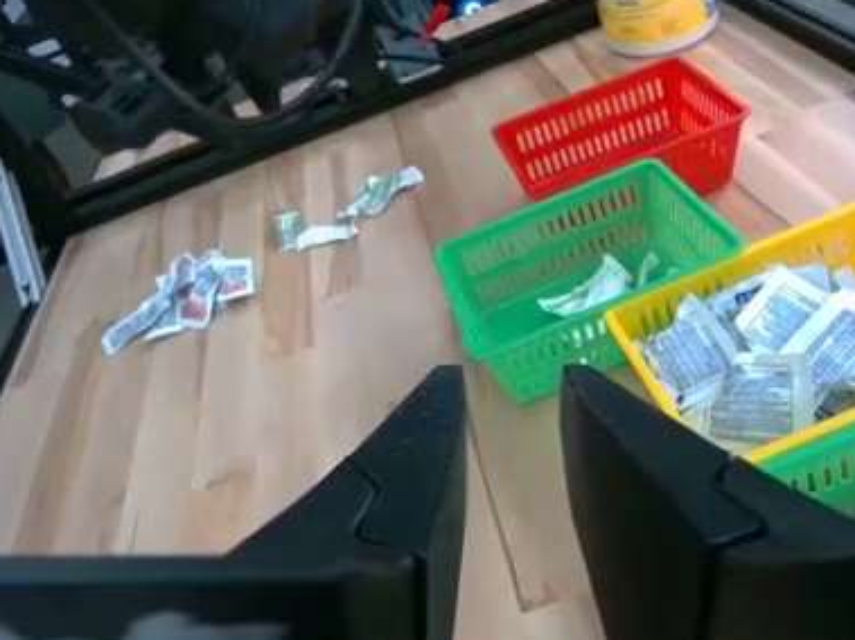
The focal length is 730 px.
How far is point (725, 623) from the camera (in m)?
0.063
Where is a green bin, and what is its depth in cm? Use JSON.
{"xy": [587, 264], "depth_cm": 48.2}
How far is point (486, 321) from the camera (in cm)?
47.4
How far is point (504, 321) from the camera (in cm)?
47.3
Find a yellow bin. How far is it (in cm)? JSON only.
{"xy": [824, 339], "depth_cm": 31.8}
